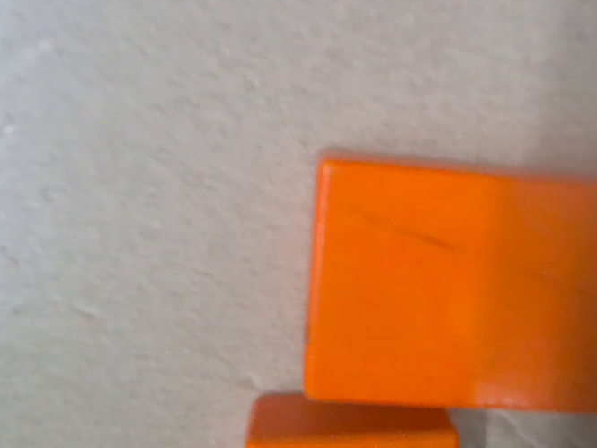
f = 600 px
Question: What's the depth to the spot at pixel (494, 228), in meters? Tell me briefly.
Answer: Measured from the camera, the spot at pixel (494, 228) is 0.07 meters away.

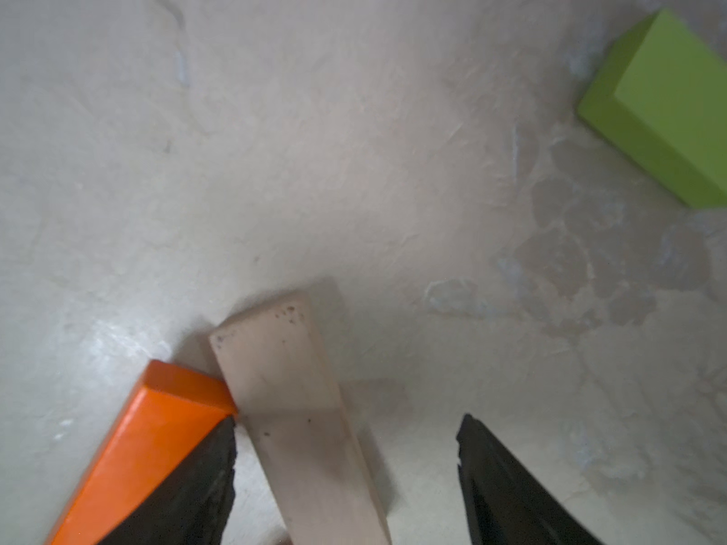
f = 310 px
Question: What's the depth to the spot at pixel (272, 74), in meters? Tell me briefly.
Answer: Measured from the camera, the spot at pixel (272, 74) is 0.10 meters away.

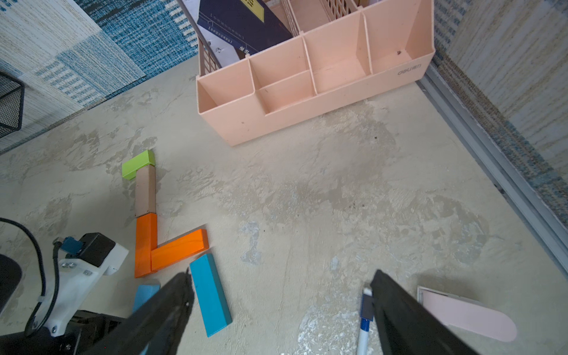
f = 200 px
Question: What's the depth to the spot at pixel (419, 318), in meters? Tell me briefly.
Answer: Measured from the camera, the spot at pixel (419, 318) is 0.07 meters away.

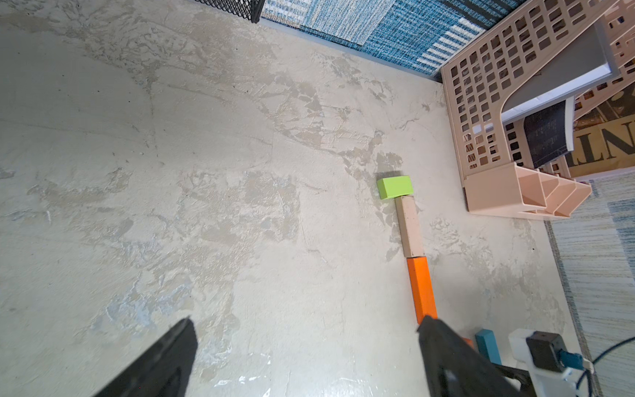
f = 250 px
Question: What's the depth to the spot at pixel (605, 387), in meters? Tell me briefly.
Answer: Measured from the camera, the spot at pixel (605, 387) is 0.57 meters away.

